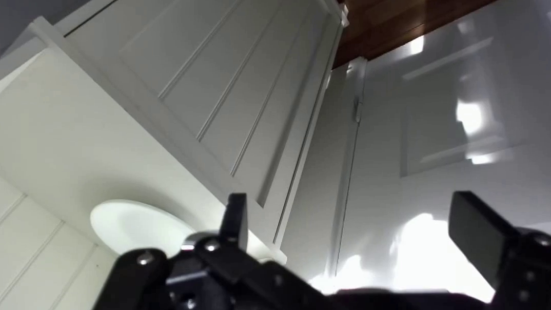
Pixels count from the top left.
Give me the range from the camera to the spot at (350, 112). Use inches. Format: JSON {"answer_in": 42.1}
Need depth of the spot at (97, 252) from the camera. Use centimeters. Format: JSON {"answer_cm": 61.3}
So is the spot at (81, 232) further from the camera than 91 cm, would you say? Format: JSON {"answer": false}
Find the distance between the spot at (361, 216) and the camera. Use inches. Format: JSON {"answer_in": 30.8}
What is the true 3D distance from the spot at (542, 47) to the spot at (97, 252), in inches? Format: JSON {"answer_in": 37.9}
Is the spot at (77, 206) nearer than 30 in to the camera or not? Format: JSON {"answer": true}
